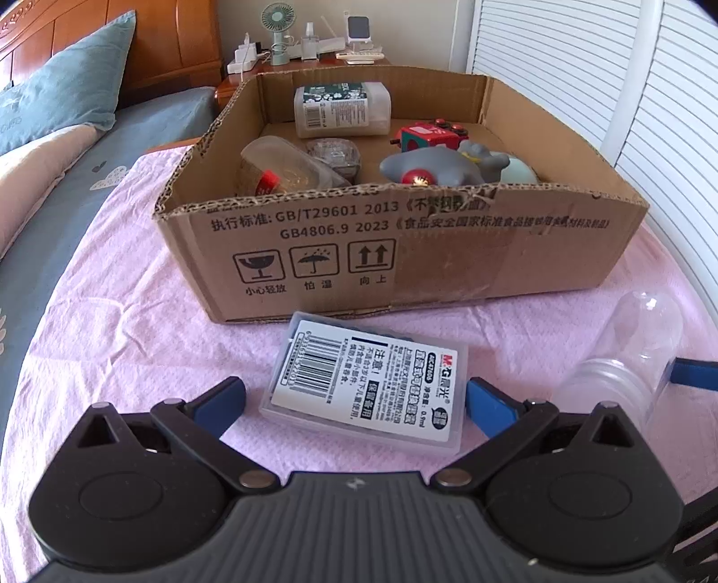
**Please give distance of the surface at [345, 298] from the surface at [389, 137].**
around 19.1 cm

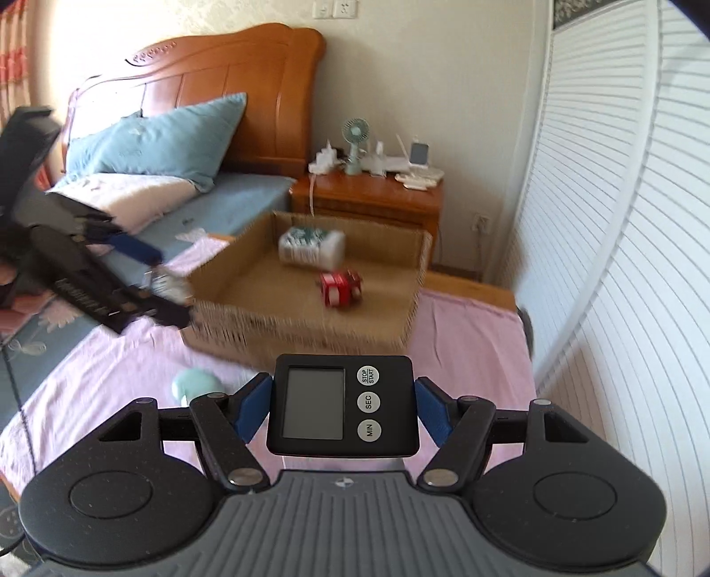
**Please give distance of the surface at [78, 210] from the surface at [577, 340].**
around 74.8 cm

